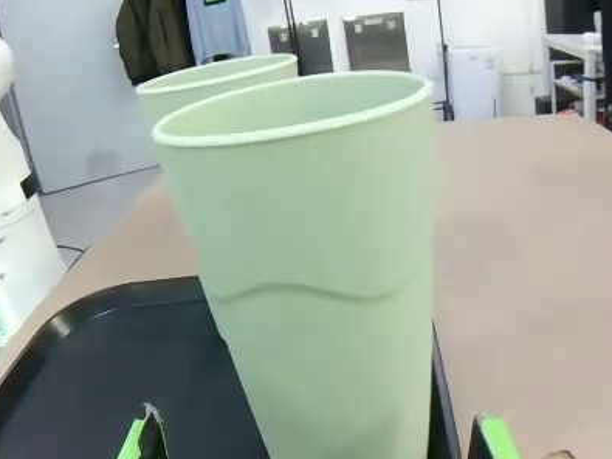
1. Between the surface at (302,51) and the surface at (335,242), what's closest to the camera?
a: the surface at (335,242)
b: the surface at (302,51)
a
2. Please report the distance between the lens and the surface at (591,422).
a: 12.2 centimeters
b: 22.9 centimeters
b
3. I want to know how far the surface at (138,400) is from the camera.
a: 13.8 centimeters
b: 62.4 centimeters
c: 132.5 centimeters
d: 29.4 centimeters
d
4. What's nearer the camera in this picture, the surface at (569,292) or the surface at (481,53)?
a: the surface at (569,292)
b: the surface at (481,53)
a
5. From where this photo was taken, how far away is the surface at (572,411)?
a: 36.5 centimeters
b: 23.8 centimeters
b
